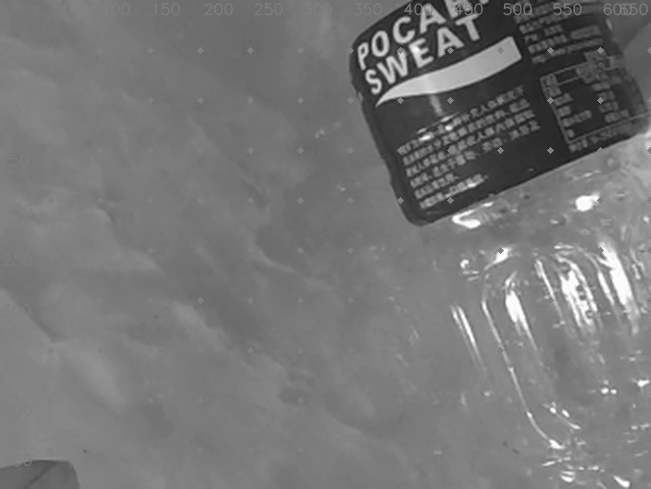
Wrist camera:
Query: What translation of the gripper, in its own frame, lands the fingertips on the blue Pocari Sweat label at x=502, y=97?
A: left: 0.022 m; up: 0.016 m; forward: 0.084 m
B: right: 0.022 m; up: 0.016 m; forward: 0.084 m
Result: B
